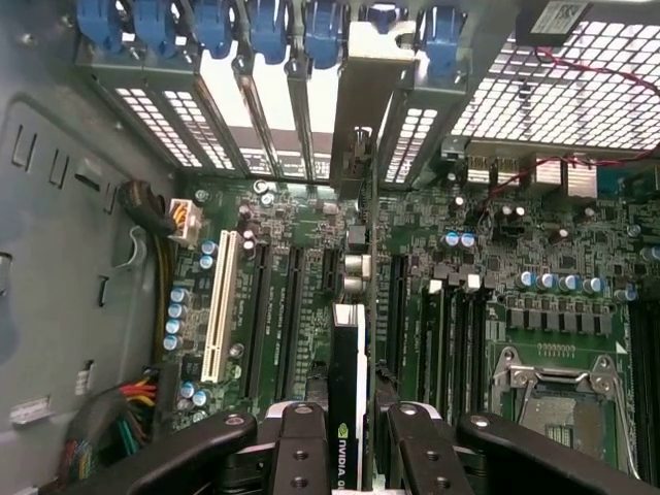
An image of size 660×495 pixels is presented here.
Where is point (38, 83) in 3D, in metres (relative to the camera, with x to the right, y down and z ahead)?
(-0.100, -0.059, 0.139)

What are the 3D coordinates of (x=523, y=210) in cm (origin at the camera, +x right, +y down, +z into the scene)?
(11.6, -2.5, 24.1)

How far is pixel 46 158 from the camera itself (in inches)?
5.77

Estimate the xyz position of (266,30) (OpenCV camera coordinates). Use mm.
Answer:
(-22, -78, 141)

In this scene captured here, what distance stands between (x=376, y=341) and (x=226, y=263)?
99 mm

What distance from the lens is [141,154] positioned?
0.697 ft

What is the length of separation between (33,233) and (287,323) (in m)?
0.135

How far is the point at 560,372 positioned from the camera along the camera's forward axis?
0.762 ft

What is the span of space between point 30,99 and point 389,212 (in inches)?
7.27

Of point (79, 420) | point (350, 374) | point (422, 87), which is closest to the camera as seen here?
point (350, 374)

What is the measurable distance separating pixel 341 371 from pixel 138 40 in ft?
0.470

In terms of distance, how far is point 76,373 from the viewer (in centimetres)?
17.4

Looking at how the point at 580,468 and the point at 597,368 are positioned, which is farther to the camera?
the point at 597,368

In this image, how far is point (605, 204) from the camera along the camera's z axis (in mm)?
255

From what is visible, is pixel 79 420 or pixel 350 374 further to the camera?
pixel 79 420

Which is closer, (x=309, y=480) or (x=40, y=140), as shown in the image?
(x=309, y=480)

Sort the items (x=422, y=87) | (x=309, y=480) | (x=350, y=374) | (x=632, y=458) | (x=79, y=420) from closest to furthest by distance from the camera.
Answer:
(x=309, y=480) → (x=350, y=374) → (x=422, y=87) → (x=79, y=420) → (x=632, y=458)

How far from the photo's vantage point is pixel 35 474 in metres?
0.153

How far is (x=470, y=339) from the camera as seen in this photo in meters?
0.237

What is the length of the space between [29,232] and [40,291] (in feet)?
0.075

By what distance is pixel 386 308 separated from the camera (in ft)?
0.790

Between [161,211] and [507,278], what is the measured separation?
206mm

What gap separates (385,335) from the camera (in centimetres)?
23.8
